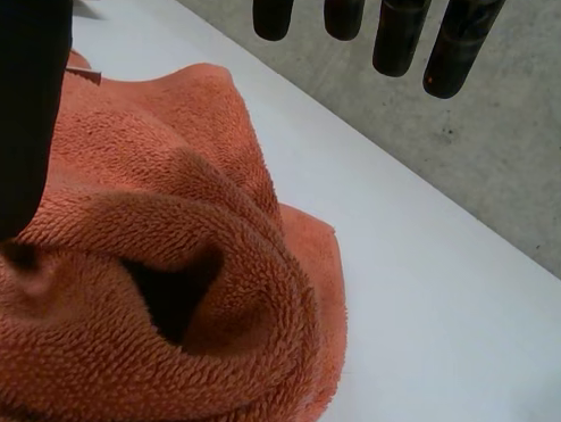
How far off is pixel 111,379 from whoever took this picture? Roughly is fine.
About 4 in from the camera.

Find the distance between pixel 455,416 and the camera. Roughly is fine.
11 in from the camera.

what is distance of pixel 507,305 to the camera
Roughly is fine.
Roughly 18 in.

